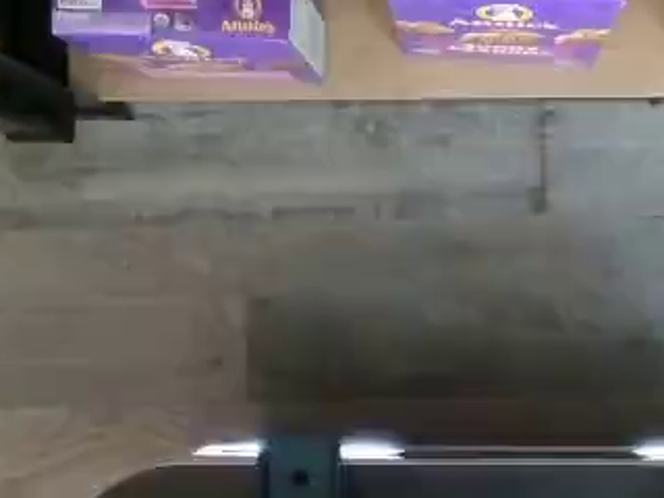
What's nearer the camera in this picture, the spot at pixel (x=3, y=194) or the spot at pixel (x=301, y=472)? Out of the spot at pixel (x=3, y=194) and the spot at pixel (x=301, y=472), closest to the camera is the spot at pixel (x=301, y=472).
What is the depth value of the spot at pixel (x=555, y=310)? [m] The estimated depth of the spot at pixel (x=555, y=310) from the camera is 0.997 m.
How far is the spot at pixel (x=552, y=335) from where the picture was taken? [m] The spot at pixel (x=552, y=335) appears at a camera distance of 0.996 m.
what's the real distance the spot at pixel (x=301, y=472) to the spot at pixel (x=303, y=324)
[m] The spot at pixel (x=301, y=472) and the spot at pixel (x=303, y=324) sit about 0.368 m from each other.
what is distance of the spot at pixel (x=507, y=401) to the camera
[m] The z-distance from the camera to the spot at pixel (x=507, y=401) is 1.000 m.
Report the depth value at the spot at pixel (x=303, y=324). [m] The spot at pixel (x=303, y=324) appears at a camera distance of 1.020 m.
what is distance of the spot at pixel (x=167, y=274) to the camera
[m] The camera is separated from the spot at pixel (x=167, y=274) by 1.034 m.
